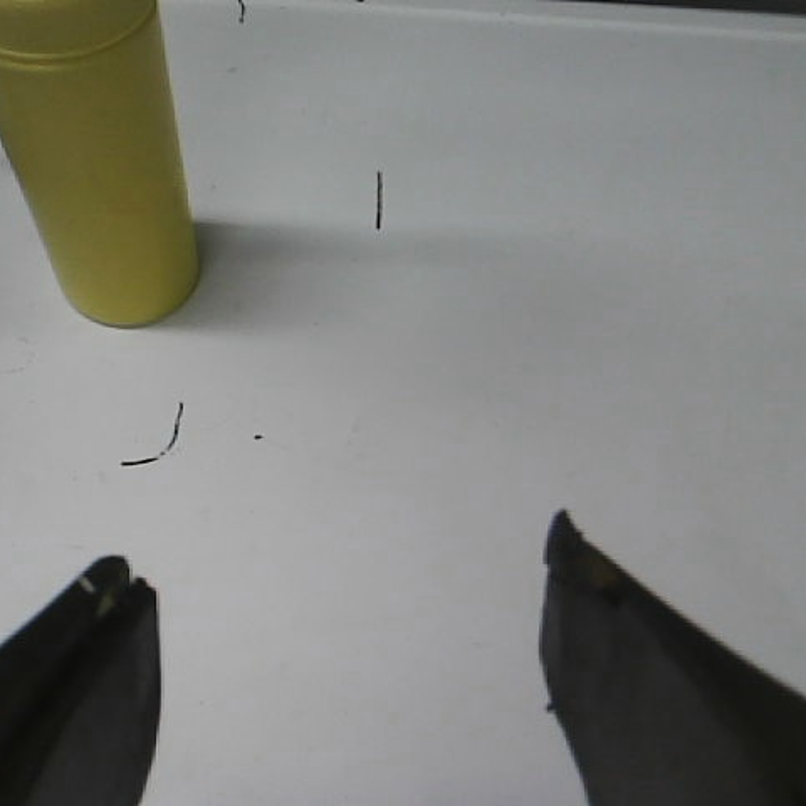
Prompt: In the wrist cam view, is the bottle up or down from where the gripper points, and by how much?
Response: up: 1.9 inches

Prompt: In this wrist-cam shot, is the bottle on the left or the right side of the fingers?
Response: left

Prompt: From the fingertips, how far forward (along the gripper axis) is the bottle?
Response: 7.3 inches

